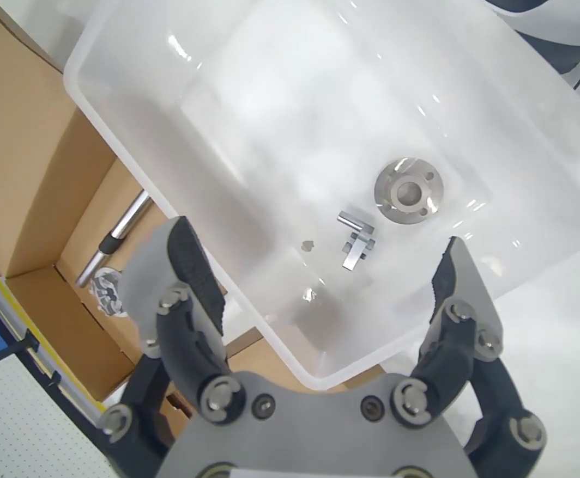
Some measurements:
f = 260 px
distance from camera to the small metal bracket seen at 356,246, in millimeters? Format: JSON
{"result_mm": 239}

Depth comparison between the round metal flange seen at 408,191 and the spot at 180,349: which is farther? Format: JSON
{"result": "round metal flange seen at 408,191"}

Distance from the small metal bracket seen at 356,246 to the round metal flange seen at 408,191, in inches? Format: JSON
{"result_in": 2.6}

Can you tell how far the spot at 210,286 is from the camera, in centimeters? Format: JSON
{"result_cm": 10.6}

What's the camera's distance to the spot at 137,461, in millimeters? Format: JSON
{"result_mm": 62}

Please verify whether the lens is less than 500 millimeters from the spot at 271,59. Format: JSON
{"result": true}

